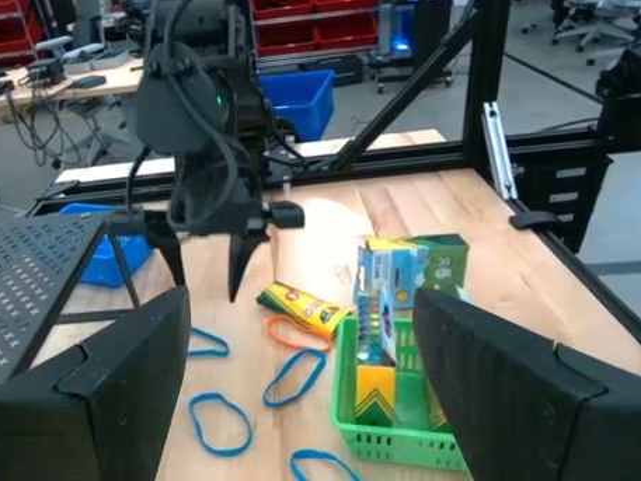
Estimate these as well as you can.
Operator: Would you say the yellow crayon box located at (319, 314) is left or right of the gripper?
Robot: right
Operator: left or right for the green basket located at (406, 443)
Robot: right
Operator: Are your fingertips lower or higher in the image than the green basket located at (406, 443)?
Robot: higher
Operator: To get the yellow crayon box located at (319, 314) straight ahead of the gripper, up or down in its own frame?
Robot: down
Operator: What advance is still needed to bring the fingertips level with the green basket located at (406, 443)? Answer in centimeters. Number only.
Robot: 15.5
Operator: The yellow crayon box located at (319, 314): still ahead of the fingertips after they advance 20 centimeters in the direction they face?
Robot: yes
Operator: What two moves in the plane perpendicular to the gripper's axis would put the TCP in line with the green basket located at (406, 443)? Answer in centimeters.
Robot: right by 9.0, down by 19.6
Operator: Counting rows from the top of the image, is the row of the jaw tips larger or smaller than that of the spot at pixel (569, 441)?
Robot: smaller
